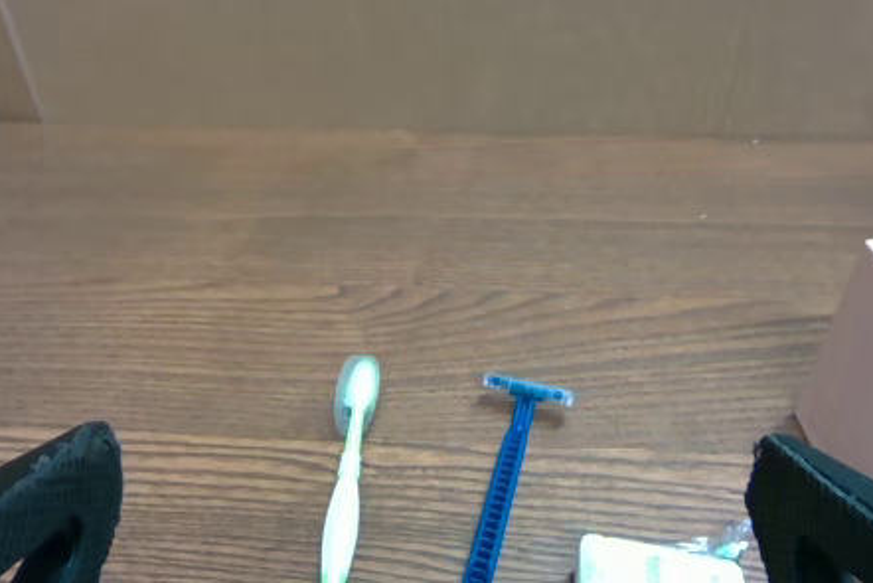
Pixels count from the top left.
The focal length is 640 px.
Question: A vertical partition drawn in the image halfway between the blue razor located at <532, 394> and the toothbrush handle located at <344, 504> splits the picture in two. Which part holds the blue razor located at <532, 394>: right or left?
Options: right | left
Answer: right

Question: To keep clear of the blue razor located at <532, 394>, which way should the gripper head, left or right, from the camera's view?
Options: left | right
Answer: left

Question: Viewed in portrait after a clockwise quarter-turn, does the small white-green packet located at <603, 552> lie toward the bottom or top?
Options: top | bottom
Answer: bottom

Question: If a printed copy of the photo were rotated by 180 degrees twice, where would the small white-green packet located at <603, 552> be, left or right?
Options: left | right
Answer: right

